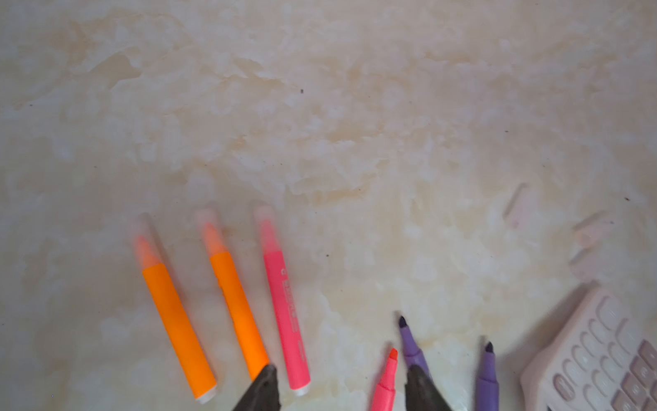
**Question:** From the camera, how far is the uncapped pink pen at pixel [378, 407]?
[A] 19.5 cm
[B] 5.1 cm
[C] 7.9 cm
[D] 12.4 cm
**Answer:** A

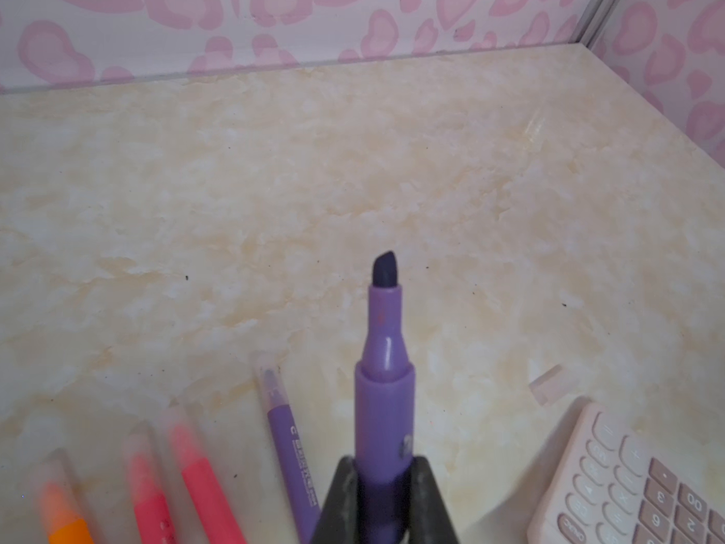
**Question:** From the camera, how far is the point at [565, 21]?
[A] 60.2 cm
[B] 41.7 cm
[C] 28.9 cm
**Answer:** A

